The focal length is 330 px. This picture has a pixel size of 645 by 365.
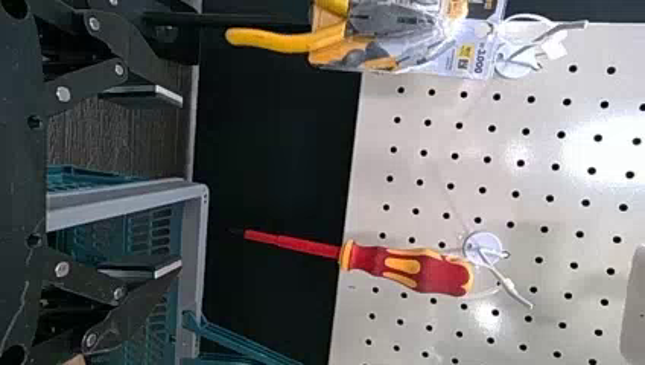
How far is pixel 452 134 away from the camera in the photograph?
0.32 metres

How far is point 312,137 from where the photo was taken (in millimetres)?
469

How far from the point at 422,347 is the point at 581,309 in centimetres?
15.1

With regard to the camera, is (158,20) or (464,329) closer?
(464,329)

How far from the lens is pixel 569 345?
306 millimetres

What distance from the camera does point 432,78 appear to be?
0.32m

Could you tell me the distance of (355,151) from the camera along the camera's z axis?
1.110ft

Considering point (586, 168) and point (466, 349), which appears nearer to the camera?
point (586, 168)

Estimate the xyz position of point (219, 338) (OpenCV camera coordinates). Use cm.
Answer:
(-9.2, 14.0, 29.2)

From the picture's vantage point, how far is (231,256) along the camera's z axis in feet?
1.68

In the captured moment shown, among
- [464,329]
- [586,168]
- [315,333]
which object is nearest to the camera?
[586,168]

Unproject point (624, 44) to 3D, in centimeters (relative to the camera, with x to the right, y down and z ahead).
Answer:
(25.8, -11.7, 28.0)

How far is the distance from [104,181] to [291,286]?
11.40 inches

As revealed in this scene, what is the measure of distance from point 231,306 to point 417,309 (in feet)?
1.01

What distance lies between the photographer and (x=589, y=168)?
0.29 m

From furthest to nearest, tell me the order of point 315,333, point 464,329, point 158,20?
point 315,333
point 158,20
point 464,329

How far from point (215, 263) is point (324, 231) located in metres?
0.19

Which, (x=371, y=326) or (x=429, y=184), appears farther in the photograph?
(x=371, y=326)

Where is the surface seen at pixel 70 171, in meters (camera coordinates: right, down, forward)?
(-0.245, -0.010, 0.316)

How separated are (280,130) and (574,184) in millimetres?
353

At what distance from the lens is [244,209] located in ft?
1.66

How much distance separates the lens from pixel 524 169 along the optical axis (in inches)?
11.96

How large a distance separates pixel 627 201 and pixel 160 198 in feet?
1.27
